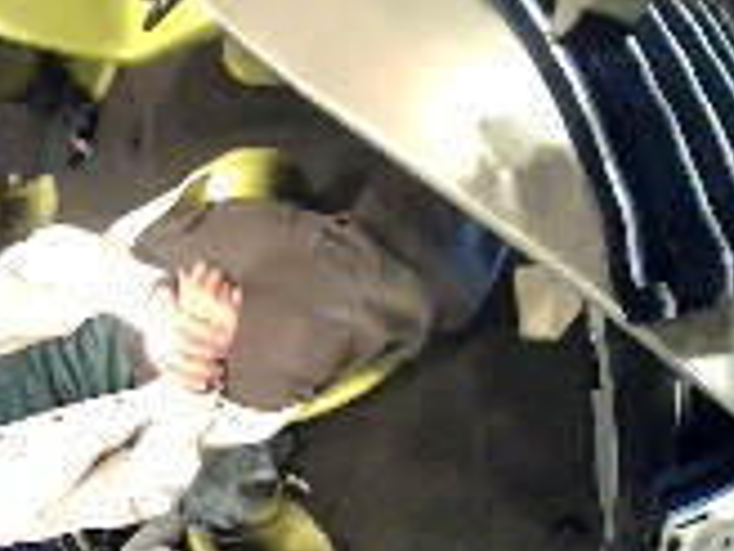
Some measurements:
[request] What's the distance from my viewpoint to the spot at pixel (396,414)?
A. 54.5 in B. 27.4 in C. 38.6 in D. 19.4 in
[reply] C
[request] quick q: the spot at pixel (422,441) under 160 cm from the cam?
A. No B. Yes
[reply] B
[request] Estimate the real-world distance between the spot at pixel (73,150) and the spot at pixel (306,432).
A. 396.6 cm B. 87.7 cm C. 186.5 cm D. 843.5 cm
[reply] C
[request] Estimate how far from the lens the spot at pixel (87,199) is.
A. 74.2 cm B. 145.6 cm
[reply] B
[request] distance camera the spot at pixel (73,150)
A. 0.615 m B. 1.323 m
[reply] B
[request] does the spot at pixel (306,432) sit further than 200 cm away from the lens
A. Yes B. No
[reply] B
